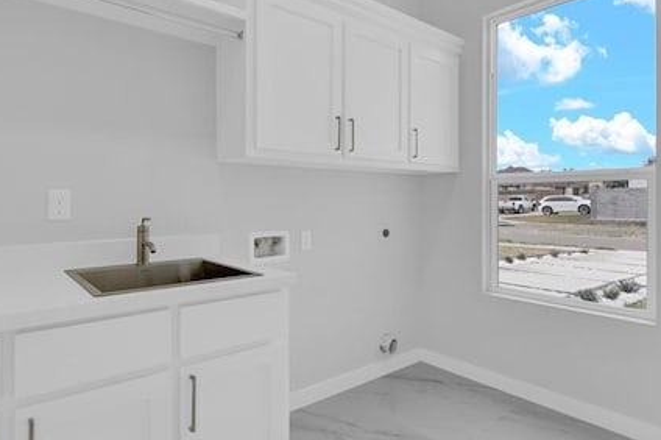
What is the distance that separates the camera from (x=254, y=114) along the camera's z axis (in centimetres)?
194

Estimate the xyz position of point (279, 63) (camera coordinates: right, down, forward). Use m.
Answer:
(-0.24, -0.72, 1.99)

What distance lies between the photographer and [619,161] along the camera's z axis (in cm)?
248

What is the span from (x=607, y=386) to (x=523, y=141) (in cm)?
144

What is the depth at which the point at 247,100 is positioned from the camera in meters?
1.91

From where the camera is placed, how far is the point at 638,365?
2445mm

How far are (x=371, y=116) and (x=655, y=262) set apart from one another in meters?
1.59

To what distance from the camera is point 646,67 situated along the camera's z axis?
237 cm

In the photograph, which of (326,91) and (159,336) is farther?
(326,91)

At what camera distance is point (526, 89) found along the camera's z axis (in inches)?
113

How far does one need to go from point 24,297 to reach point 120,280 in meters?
0.52

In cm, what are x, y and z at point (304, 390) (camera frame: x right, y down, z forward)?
(-16, 97, 265)

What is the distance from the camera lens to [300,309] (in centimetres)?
261

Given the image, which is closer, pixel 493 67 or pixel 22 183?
pixel 22 183

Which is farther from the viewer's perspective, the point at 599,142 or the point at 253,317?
the point at 599,142

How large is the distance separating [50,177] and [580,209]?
2.71 meters

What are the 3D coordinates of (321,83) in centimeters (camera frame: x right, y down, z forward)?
(-5, -68, 218)

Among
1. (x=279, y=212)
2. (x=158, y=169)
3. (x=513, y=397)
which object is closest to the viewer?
(x=158, y=169)

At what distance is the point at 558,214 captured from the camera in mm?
2784

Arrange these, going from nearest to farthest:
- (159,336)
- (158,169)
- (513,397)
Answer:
1. (159,336)
2. (158,169)
3. (513,397)

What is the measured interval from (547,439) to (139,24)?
2.78m

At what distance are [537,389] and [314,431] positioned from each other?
138 cm

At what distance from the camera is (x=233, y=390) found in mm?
1586
